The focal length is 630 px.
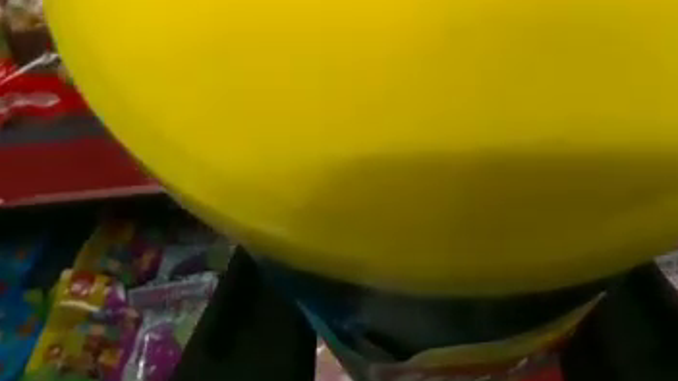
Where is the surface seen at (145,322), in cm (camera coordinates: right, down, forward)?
(-22.7, 15.7, 75.9)

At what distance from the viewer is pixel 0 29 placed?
1.376ft

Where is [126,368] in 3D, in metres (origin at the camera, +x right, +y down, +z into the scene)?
(-0.245, 0.207, 0.743)

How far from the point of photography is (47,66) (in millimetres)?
412

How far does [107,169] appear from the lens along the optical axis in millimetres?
416

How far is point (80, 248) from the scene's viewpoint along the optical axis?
880 mm

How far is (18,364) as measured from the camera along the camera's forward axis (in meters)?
0.754

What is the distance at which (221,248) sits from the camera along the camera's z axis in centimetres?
84.8

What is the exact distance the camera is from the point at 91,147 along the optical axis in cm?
41.2

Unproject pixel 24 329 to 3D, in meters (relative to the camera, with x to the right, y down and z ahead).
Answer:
(-0.380, 0.170, 0.784)

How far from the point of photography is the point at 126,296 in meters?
0.794

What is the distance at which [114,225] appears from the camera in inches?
35.15
